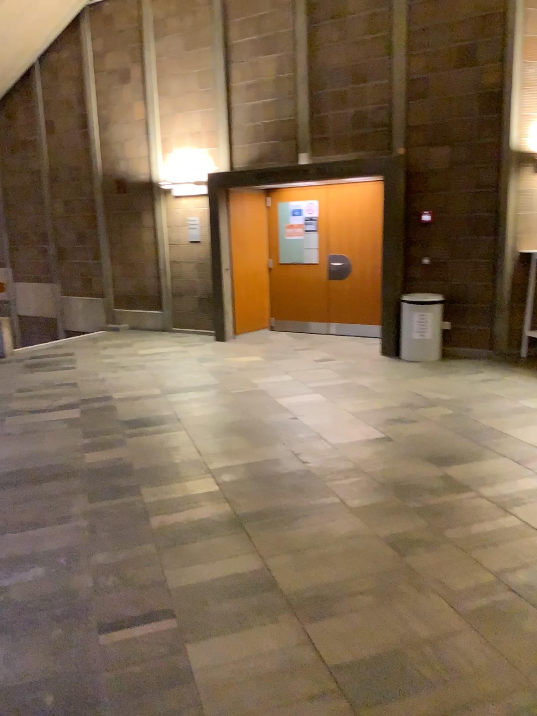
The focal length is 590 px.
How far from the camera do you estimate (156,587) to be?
256 cm

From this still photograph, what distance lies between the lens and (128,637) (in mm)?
2252

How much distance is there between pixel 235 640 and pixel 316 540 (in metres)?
0.80

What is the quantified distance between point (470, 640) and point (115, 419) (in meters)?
3.32

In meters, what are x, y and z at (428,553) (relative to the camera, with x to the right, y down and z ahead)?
(0.75, 0.95, 2.76)

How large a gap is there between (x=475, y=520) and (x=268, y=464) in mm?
1339

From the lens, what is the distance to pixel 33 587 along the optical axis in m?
2.60

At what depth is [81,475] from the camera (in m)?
3.76

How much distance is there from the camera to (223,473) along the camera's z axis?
3744 millimetres

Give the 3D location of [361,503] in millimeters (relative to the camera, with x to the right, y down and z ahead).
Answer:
(516, 847, 3283)

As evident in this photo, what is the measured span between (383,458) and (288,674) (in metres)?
2.01

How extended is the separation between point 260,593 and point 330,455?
156 cm

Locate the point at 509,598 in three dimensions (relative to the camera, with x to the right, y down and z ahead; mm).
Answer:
(988, 1015, 2428)

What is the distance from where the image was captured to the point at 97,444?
14.0 ft

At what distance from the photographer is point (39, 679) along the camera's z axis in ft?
6.77

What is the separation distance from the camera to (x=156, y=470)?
381cm

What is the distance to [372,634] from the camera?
7.31 ft
